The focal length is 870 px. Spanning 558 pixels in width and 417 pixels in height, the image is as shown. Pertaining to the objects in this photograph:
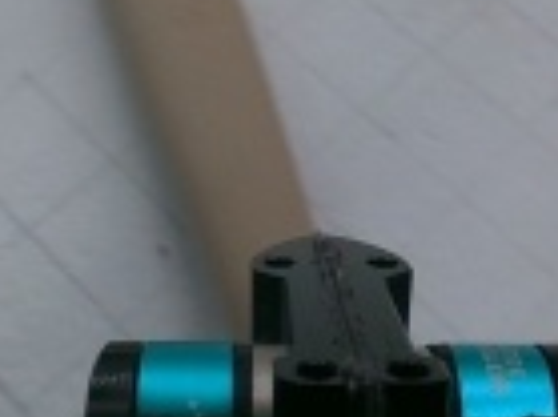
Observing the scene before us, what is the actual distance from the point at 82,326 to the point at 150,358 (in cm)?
6.2

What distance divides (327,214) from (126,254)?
0.035 metres

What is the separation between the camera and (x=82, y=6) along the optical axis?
17.0 cm

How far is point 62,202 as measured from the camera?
15.1cm

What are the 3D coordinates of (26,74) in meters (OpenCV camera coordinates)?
(-0.047, -0.025, 0.163)

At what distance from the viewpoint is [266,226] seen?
138 mm

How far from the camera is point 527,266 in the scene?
0.151 m

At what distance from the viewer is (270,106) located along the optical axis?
0.157 meters

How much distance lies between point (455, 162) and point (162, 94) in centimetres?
5.4

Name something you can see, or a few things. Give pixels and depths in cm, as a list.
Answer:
- handle (198, 50): 16.1 cm

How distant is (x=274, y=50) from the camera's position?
0.168 m

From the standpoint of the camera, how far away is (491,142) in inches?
6.37

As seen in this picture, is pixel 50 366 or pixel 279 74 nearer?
pixel 50 366

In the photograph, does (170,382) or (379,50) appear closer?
(170,382)

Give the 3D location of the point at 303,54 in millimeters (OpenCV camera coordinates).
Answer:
(4, -29, 168)

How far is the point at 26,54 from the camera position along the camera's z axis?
0.165 m

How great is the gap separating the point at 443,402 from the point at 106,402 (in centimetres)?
3.1

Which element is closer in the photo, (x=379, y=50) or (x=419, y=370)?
(x=419, y=370)
